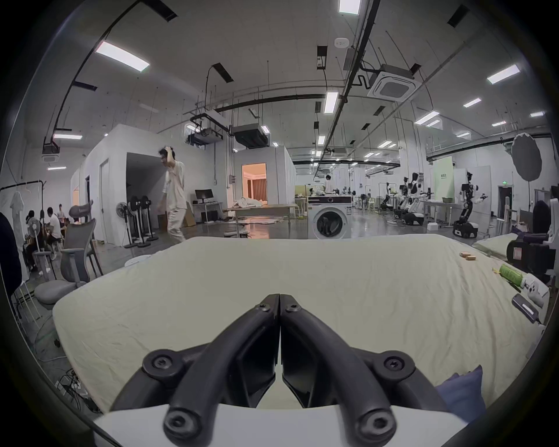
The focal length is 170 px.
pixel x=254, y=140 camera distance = 600 centimetres
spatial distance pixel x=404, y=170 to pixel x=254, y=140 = 644 centimetres
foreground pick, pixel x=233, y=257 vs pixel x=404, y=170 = pixel x=233, y=257
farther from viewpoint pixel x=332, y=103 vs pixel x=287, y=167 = pixel x=287, y=167
